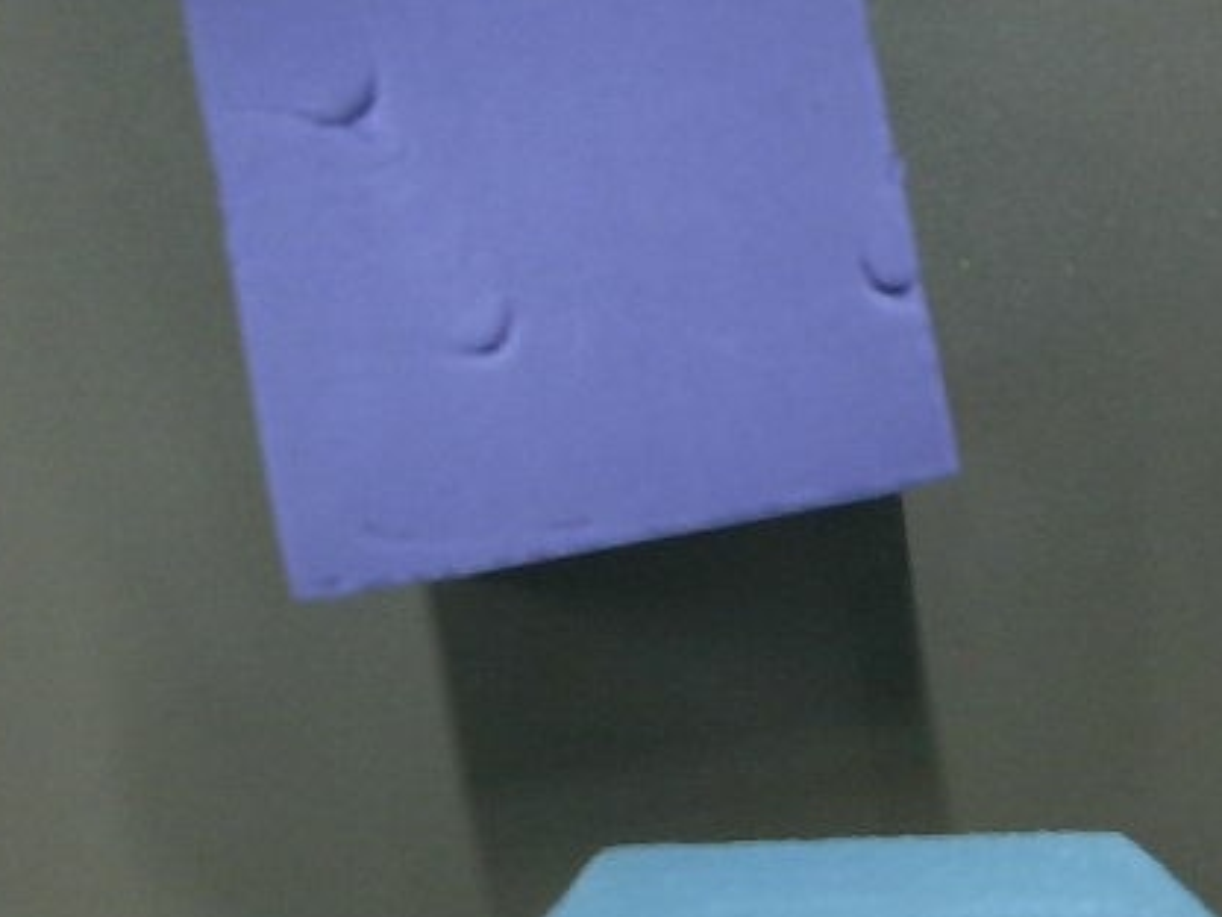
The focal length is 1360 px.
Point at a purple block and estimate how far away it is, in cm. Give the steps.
Position in the image: (571, 236)
Edge pixels: (236, 279), (894, 154)
Span in pixels = sqrt((894 - 236)**2 + (279 - 154)**2) = 670 px
Actual span ~ 6.0 cm
Distance from the camera = focal length * actual span / span in pixels = 1360 * 6.0 / 670 = 12.2 cm
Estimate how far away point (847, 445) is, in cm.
12.0
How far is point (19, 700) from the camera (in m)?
0.182
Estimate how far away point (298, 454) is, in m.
0.121
